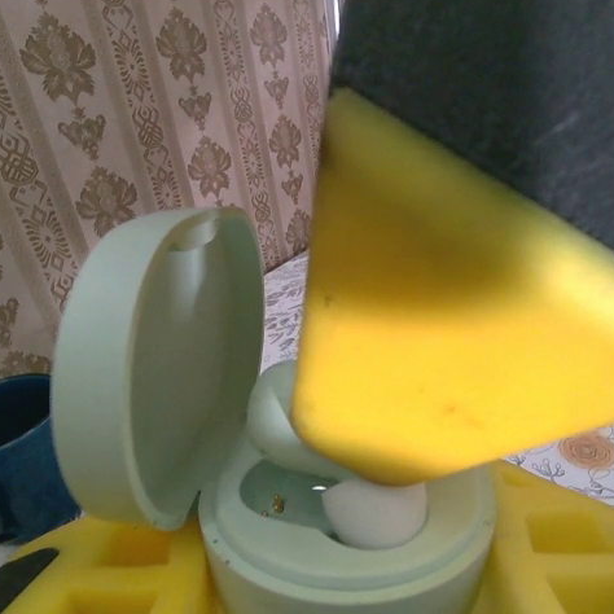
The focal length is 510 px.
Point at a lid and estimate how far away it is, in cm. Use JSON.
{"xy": [159, 351], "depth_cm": 6.8}
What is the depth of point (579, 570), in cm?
5.5
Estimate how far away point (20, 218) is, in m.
0.453
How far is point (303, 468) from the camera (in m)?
0.061
